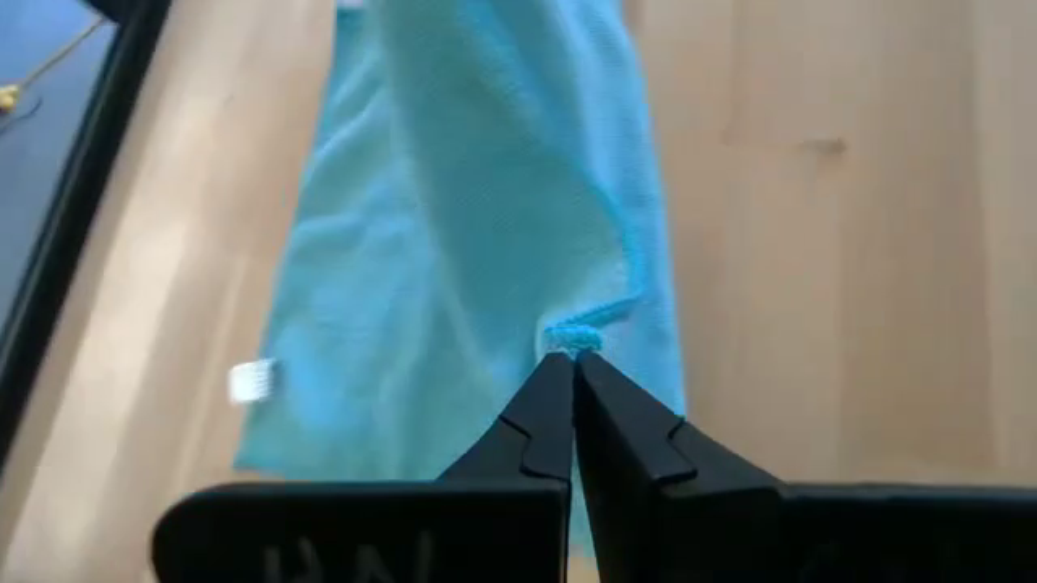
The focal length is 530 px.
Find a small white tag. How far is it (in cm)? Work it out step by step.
Position in the image: (248, 381)
Edges: (251, 361), (251, 404)
Size in pixels = 404 - 361 = 43 px
Physical size ~ 2.2 cm
Distance from the camera = focal length * physical size / size in pixels = 530 * 2.2 / 43 = 27.1 cm
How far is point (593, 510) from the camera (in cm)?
8.4
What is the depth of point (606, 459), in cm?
7.5
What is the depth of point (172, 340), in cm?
31.7
